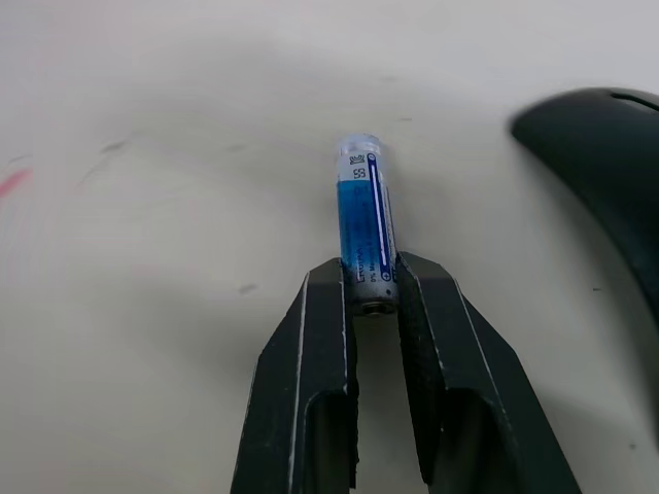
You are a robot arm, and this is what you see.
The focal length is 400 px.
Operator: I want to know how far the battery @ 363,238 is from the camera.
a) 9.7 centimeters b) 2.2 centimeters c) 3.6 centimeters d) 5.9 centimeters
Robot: a
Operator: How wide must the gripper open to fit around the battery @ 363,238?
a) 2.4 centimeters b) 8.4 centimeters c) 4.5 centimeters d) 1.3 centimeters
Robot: d
